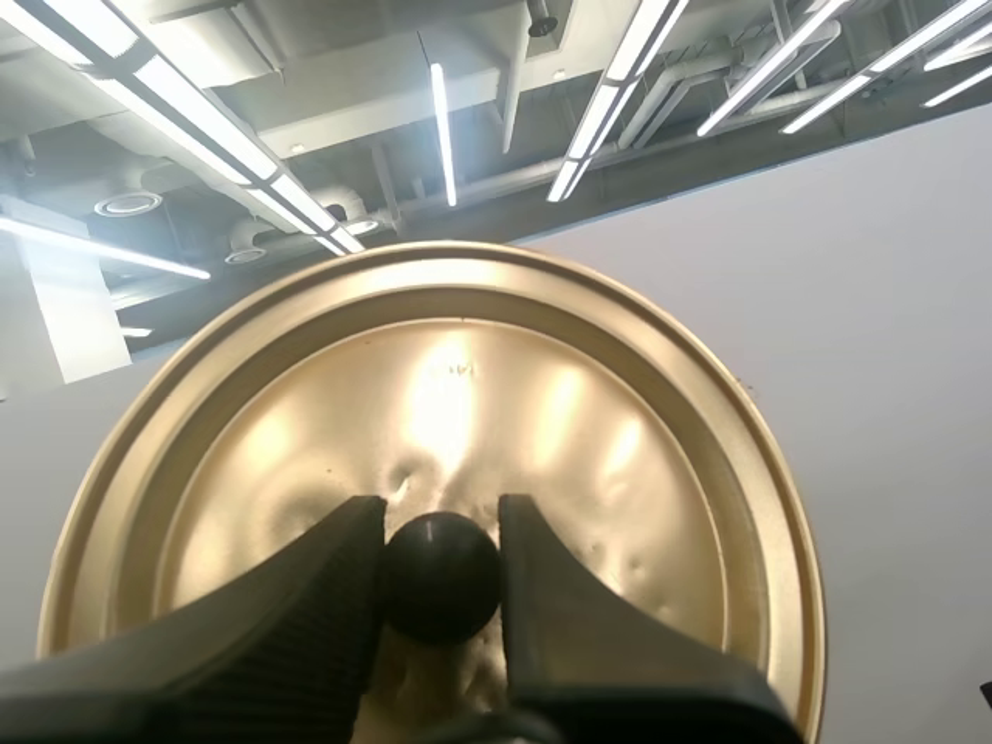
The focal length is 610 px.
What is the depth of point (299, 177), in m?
4.277
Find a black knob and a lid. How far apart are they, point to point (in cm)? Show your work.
Black knob: pixel (442, 582), depth: about 11.5 cm
Lid: pixel (622, 465), depth: about 14.3 cm
Difference across the image: about 4.3 cm
Depth difference = 14.3 - 11.5 = 2.8 cm
Total distance = sqrt(difference across the image^2 + depth difference^2) = sqrt(4.3^2 + 2.8^2) = 5.1 cm
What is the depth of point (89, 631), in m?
0.124
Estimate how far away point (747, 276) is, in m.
0.470
